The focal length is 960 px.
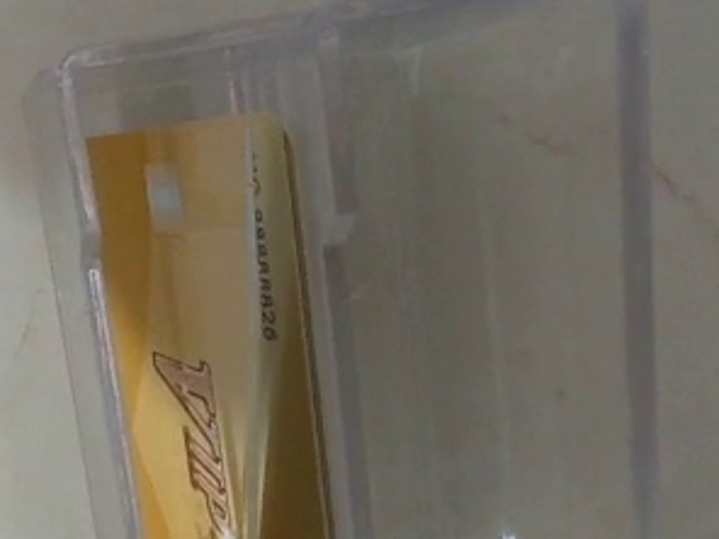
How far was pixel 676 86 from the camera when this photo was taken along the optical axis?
169 mm

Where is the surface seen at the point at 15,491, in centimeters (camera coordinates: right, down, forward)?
(-6.5, 4.2, 17.3)

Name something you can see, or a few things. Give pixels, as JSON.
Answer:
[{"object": "orange credit card", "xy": [295, 462]}, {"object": "clear plastic box", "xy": [487, 316]}]

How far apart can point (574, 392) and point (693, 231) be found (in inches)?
1.34

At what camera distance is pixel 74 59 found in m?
0.162

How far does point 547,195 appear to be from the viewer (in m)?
0.170

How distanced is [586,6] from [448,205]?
39 mm

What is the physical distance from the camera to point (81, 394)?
0.559 feet

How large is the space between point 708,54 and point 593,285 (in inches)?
1.65

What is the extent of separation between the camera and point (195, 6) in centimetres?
16.2

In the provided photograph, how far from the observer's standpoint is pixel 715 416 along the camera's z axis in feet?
0.583

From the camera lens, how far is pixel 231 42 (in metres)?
0.162

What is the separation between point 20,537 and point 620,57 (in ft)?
0.454

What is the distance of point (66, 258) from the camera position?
0.546ft

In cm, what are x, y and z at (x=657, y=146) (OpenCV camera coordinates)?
(4.9, -2.0, 17.0)
